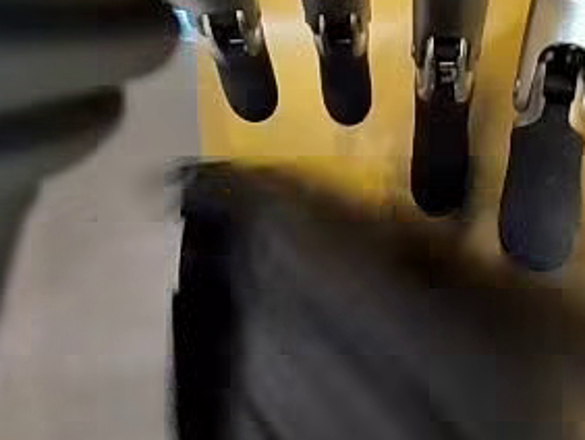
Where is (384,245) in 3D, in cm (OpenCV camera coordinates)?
(1.9, 0.5, 13.4)

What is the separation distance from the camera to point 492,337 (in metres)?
0.11

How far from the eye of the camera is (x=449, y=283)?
12.1 centimetres

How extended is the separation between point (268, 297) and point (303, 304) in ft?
0.04

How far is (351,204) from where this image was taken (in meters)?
0.14

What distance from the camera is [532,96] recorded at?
12.1 cm

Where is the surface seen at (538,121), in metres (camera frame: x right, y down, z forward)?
(0.048, -0.019, 0.121)

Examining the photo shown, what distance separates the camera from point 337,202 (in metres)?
0.15

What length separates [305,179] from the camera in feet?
0.50

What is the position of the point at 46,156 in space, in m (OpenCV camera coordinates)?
(-0.027, -0.007, 0.079)

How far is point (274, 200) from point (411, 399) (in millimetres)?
57

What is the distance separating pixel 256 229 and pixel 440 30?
0.209 ft

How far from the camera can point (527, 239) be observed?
0.414 feet

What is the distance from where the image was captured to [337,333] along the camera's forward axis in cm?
13.7

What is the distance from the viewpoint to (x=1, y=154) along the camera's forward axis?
0.08 meters
